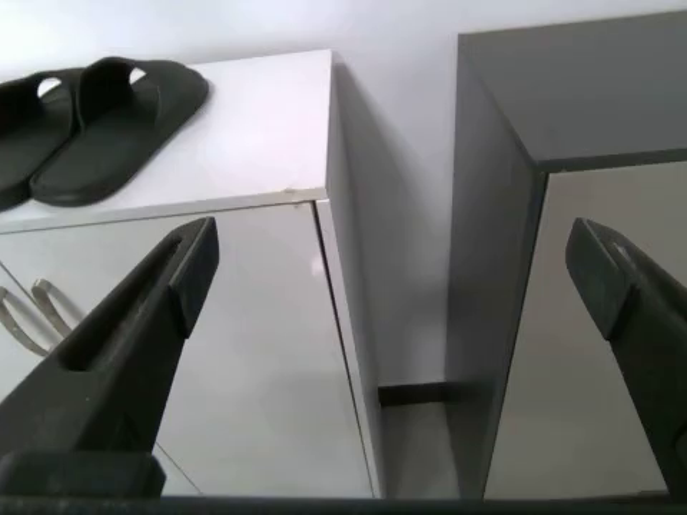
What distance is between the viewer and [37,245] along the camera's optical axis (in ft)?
1.40

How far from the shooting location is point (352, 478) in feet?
2.76

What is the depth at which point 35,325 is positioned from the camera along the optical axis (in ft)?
1.69

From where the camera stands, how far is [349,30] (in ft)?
1.96

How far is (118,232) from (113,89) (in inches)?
6.66

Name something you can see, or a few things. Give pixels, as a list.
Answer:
- cabinet (252, 329)
- black slippers (72, 129)

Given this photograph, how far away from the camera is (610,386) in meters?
0.62

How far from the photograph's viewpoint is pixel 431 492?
0.96m

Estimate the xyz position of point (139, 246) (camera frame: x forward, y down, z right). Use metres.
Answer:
(0.427, -0.010, -0.182)

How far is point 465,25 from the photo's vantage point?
59.6 centimetres

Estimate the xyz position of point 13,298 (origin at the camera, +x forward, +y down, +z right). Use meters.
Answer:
(0.481, 0.041, -0.330)

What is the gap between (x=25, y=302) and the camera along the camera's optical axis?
0.49 m

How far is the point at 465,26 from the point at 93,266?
0.52m
